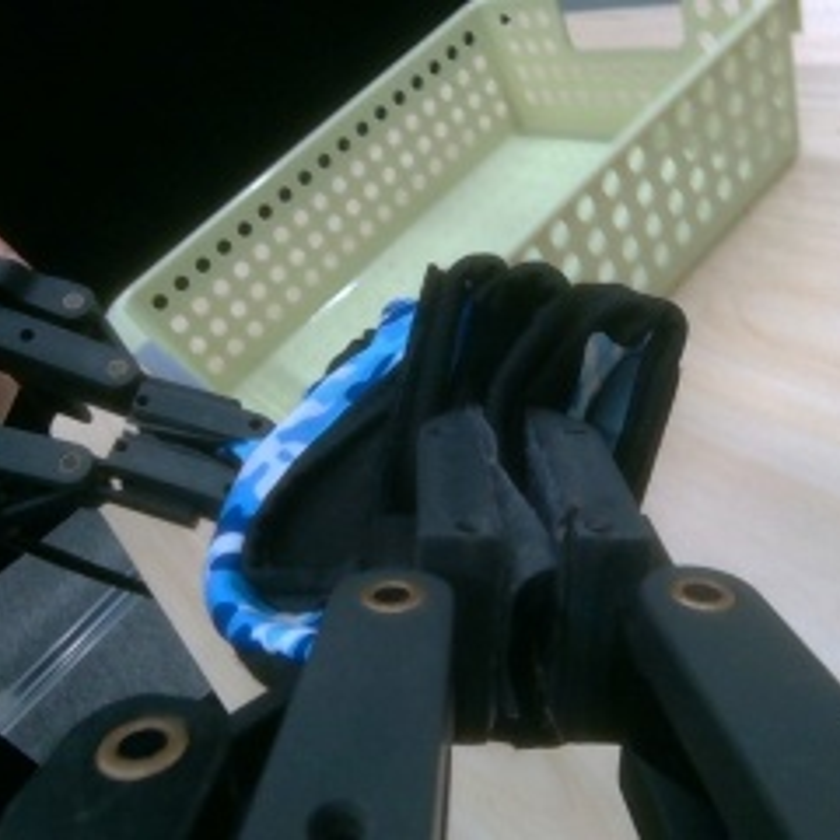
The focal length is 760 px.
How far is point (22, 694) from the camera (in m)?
1.35
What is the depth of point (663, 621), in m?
0.07
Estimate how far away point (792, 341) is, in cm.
28.9
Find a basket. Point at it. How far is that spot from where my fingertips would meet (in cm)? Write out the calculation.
Where the fingertips would meet: at (489, 464), depth: about 11.2 cm
Basket: at (526, 148), depth: about 47.2 cm
Forward = object depth - fingertip depth = 47.2 - 11.2 = 36.0 cm
Right of the fingertips: about 5.2 cm
Down from the fingertips: about -17.5 cm
Straight-line distance = sqrt(forward^2 + right^2 + down^2) = sqrt(36.0^2 + 5.2^2 + (-17.5)^2) = 40.4 cm
